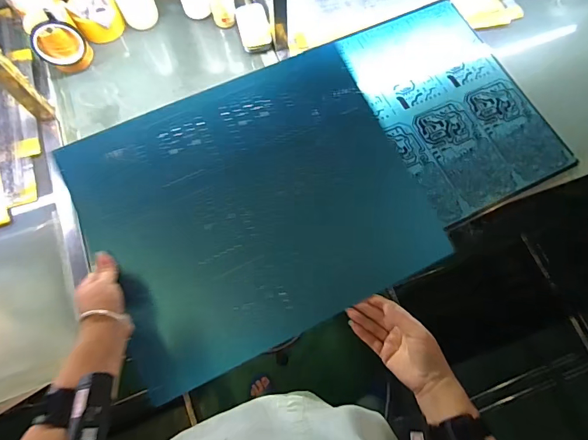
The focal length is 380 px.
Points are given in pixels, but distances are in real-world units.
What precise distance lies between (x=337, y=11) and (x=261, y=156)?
502 mm

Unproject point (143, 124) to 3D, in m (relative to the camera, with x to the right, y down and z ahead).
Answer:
(-0.234, -0.150, 0.595)

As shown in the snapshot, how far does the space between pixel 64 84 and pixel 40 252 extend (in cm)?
37.2

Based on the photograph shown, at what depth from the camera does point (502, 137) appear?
2.506ft

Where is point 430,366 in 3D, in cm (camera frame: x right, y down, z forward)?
(17.6, 19.0, 48.7)

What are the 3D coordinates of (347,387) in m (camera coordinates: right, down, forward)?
(0.147, 0.460, 1.038)

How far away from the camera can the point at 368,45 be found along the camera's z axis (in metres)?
0.83

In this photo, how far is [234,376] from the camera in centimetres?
124.8

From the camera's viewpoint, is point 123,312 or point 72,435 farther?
point 123,312

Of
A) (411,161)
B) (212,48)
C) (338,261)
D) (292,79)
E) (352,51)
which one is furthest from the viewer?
(212,48)

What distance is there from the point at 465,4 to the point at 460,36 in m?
0.10

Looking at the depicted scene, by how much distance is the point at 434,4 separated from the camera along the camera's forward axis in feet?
2.81

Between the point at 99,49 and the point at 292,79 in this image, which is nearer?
the point at 292,79

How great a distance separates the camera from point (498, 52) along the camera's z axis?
1.24 m

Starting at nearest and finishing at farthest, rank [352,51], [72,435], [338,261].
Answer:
1. [72,435]
2. [338,261]
3. [352,51]

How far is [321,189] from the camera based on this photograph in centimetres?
56.2

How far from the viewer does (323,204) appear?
56.2 cm

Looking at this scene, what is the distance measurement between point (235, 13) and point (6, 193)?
581mm

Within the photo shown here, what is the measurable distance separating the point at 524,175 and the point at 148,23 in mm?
865

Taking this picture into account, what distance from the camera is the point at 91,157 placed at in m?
0.56

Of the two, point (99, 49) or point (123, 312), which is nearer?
point (123, 312)

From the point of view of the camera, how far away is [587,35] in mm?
1141

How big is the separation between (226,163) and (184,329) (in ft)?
0.82
